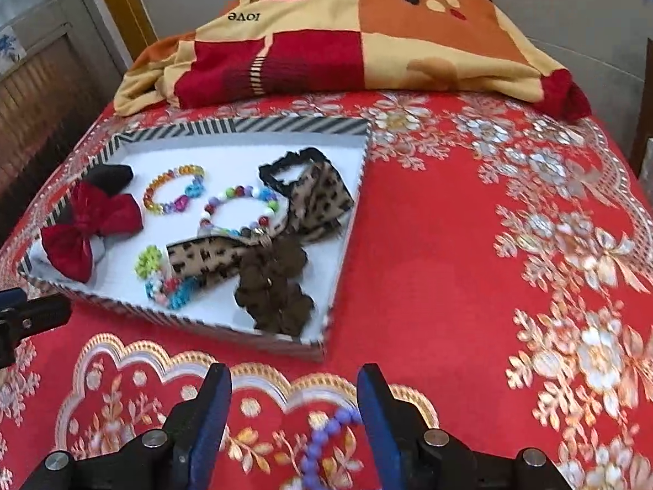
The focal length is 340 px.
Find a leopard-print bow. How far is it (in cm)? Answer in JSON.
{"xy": [320, 197], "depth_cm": 24.3}
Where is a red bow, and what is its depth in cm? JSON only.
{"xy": [99, 215], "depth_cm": 28.9}
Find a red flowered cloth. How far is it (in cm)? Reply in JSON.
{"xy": [507, 284], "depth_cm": 21.3}
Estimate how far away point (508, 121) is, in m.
0.313
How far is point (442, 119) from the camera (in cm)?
32.9
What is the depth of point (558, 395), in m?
0.164
